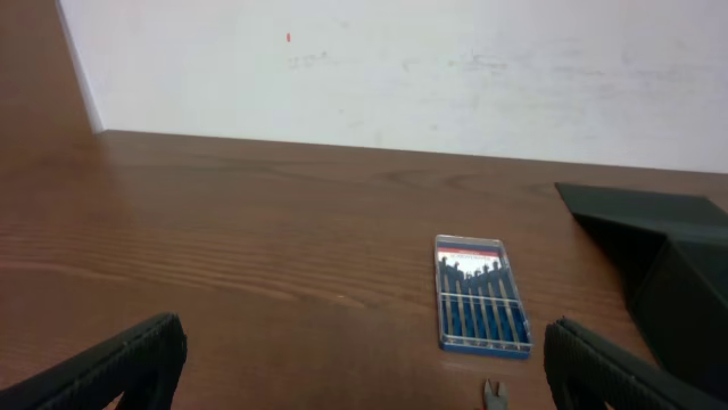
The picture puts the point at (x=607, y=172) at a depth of 22.0 inches.
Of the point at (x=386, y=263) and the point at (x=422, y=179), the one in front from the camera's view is the point at (x=386, y=263).
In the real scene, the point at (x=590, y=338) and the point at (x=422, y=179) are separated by 18.0 inches, point to point.
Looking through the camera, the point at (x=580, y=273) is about 14.4 inches away.
